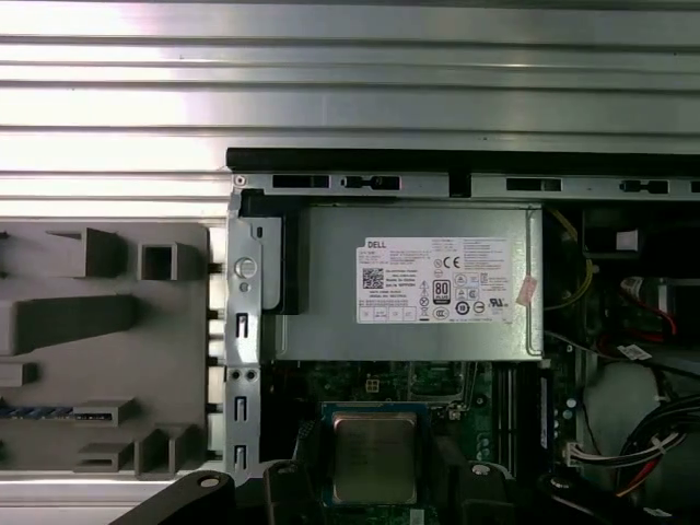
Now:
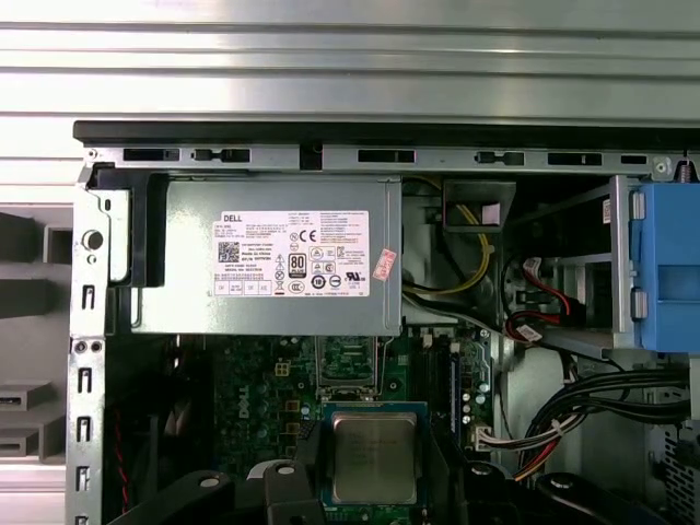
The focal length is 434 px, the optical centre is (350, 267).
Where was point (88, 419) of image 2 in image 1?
[244, 447]
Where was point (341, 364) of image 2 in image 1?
[428, 380]
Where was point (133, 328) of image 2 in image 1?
[278, 355]
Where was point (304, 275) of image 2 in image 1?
[448, 301]
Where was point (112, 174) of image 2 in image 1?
[262, 201]
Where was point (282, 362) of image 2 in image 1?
[372, 378]
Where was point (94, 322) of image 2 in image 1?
[248, 350]
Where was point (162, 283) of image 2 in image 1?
[307, 310]
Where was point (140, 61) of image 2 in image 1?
[221, 76]
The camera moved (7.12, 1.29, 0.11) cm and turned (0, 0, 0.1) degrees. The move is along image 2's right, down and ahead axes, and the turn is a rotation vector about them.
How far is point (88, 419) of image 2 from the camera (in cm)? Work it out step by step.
In image 1: (244, 447)
Lens distortion: small
Corrected for the turn = (244, 447) rotated by (0, 0, -0.1) degrees = (244, 447)
Disparity in x = 244 - 88 = 156 px
Pixels from centre = 244 - 350 = -106 px
Depth = (focal length * move right - pixels from centre * move ahead) / disparity = (434 * 7.12 - (-106) * 0.11) / 156 = (3090.08 - (-11.66)) / 156 = 3101.74 / 156 = 19.9 cm
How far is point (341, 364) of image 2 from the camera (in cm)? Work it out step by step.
In image 1: (428, 380)
Lens distortion: small
Corrected for the turn = (428, 380) rotated by (0, 0, -0.1) degrees = (428, 380)
Disparity in x = 428 - 341 = 87 px
Pixels from centre = 428 - 350 = 78 px
Depth = (focal length * move right - pixels from centre * move ahead) / disparity = (434 * 7.12 - 78 * 0.11) / 87 = (3090.08 - 8.58) / 87 = 3081.5 / 87 = 35.4 cm
